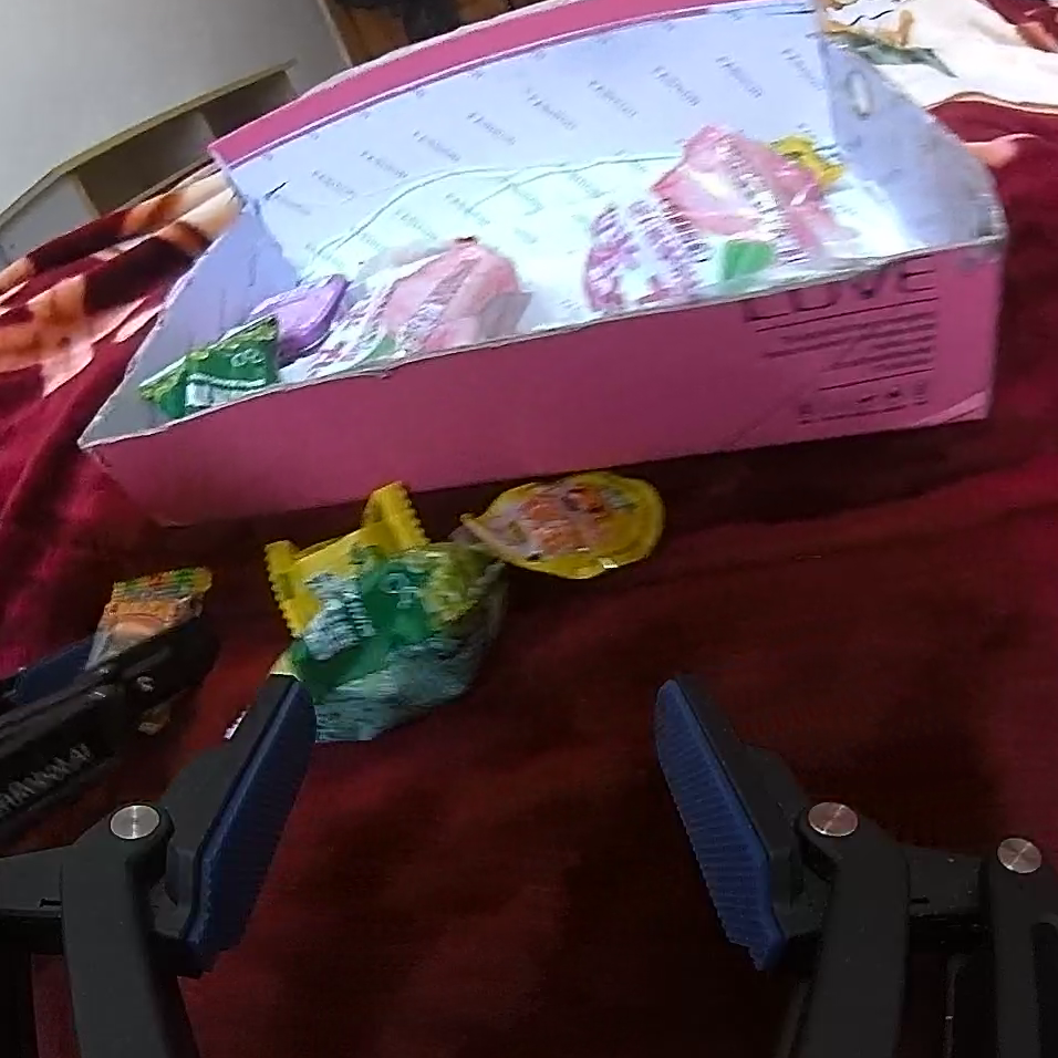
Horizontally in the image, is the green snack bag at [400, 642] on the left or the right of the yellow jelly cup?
left
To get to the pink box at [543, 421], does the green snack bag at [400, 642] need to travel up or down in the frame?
up
